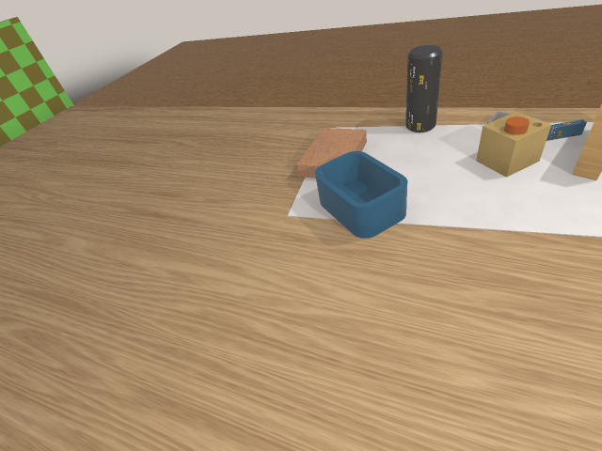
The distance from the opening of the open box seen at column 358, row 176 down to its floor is 46 millimetres.
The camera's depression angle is 42 deg.
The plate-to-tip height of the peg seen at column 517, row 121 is 13 millimetres.
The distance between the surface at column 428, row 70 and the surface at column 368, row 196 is 232 millimetres.
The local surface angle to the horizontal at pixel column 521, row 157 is 90 deg.
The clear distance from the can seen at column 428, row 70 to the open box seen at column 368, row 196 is 162 millimetres.
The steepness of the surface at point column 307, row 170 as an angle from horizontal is 90 deg.
